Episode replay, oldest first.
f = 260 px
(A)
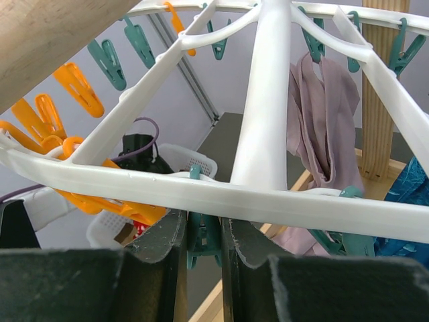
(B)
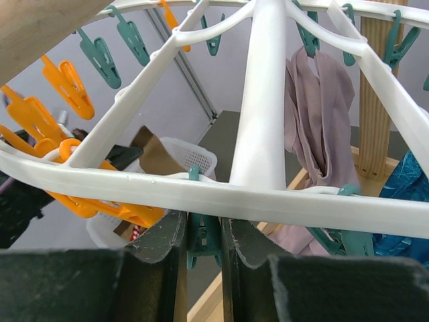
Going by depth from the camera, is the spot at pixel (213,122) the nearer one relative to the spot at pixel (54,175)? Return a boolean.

false

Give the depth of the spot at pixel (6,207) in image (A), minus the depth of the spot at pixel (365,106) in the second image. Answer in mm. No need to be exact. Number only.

-89

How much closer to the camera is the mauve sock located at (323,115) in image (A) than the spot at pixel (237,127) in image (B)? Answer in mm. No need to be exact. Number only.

479

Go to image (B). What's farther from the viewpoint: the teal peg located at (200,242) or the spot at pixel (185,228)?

teal peg located at (200,242)

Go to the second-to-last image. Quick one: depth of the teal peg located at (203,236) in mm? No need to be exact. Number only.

116

